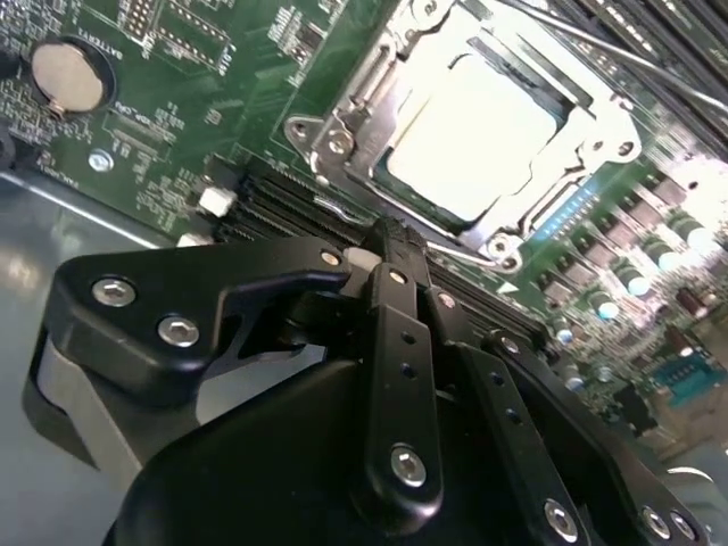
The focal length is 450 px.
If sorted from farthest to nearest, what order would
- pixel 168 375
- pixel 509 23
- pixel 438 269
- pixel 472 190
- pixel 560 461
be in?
pixel 438 269
pixel 472 190
pixel 509 23
pixel 560 461
pixel 168 375

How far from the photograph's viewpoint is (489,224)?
6.30 inches

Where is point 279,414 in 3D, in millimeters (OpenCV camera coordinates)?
(-13, 22, 69)

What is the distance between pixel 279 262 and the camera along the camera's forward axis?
100 mm

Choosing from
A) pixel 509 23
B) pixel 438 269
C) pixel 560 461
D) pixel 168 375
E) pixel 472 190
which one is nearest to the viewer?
pixel 168 375

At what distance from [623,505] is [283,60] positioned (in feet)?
0.454

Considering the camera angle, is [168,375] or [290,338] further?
[290,338]

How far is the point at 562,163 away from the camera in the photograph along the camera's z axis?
147mm

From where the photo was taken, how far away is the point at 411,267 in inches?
5.20

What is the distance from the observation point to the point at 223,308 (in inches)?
3.21

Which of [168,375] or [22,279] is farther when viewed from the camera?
[22,279]

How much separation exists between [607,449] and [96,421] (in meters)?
0.094

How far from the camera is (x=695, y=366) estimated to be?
20.1 centimetres

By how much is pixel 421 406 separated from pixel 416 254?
0.072m

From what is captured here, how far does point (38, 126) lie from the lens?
14.7 centimetres

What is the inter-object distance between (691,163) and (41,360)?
0.627ft

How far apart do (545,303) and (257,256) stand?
13.5 centimetres

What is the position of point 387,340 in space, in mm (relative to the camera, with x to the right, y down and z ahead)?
(5, 14, 88)

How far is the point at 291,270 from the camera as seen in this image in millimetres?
99

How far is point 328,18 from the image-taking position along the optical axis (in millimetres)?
129

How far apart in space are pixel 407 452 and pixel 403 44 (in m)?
0.111

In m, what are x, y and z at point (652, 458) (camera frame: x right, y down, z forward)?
(0.134, 0.086, 0.205)
